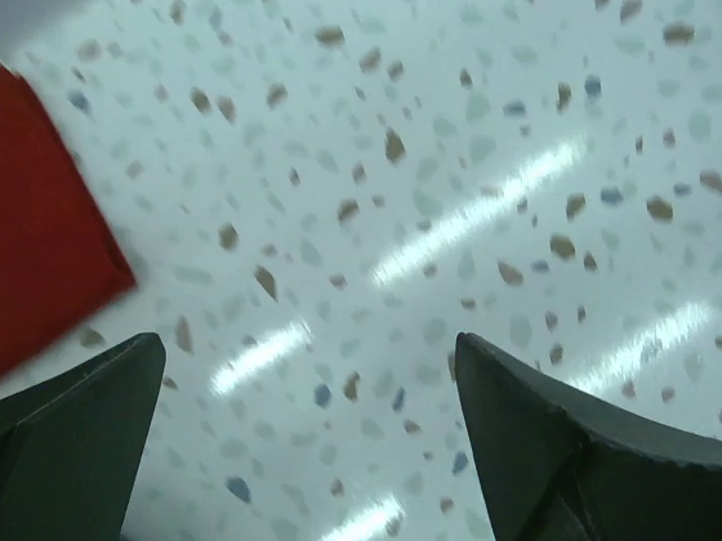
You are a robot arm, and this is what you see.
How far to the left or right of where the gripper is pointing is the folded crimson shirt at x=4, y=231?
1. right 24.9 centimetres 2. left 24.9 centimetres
2. left 24.9 centimetres
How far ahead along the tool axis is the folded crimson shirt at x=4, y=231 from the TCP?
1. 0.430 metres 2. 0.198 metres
2. 0.198 metres
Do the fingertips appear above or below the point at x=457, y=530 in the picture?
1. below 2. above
2. above
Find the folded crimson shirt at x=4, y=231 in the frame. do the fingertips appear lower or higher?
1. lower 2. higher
1. lower
